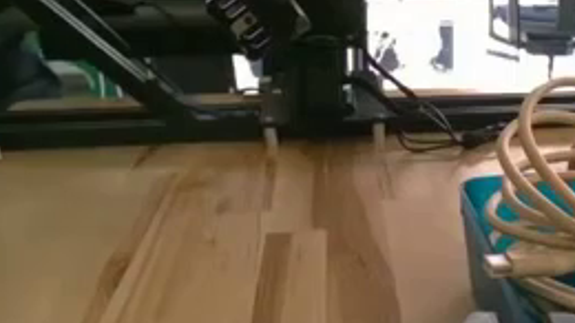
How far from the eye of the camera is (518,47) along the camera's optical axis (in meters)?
3.095

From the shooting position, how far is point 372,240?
0.526 m

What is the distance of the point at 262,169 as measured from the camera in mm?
680

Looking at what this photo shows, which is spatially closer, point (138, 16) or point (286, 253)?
point (286, 253)

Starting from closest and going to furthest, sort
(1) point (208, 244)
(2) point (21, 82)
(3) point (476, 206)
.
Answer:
(3) point (476, 206) < (1) point (208, 244) < (2) point (21, 82)

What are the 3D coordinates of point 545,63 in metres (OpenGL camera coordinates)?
(1.149, 0.451, -3.102)

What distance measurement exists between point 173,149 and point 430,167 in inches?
10.10

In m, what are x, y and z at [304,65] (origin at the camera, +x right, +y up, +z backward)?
(0.020, 0.094, -0.734)

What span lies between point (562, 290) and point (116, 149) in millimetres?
526

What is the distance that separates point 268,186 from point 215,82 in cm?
56.6

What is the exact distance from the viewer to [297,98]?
2.443 feet

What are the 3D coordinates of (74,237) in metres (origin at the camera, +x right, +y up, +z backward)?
(-0.151, -0.057, -0.573)

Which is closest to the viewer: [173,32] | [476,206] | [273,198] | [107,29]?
[476,206]

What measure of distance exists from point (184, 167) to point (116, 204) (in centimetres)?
9.1

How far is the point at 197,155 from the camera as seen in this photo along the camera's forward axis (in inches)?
28.54

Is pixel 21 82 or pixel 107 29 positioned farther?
pixel 21 82

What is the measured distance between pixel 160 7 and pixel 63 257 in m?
0.678

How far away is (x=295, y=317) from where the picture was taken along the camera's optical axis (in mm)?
436

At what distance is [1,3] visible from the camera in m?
0.893

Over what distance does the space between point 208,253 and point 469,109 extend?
1.210 feet

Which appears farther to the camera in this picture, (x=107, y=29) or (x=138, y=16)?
(x=138, y=16)

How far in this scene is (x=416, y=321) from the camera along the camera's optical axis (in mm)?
418

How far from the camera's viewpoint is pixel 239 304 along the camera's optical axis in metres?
0.457
